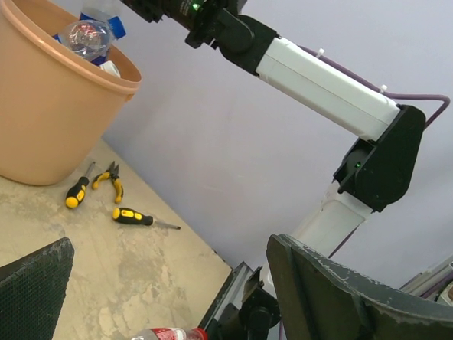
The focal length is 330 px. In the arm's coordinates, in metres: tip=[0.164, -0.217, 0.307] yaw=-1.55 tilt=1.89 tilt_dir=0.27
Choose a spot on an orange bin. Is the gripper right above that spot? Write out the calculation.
Orange bin: at (45, 101)
Where the gripper would land: below the picture
Gap right in the picture ≈ -0.161 m
Gap up in the picture ≈ 0.360 m
Picture right, in the arm's axes = (cos(yaw), sin(yaw)) = (cos(-1.55), sin(-1.55)) = (0.021, -1.000)
Picture up, in the arm's axes = (-sin(yaw), cos(yaw)) = (1.000, 0.021)
Move = gap right · picture right + gap up · picture up = -0.161 · (0.021, -1.000) + 0.360 · (1.000, 0.021) = (0.357, 0.169) m
New position = tip + move = (0.164, -0.217) + (0.357, 0.169) = (0.521, -0.048) m
Length of the move = √(0.357² + 0.169²) = 0.395 m
Lined up (within 0.02 m)? 0.395 ≥ 0.02, so no
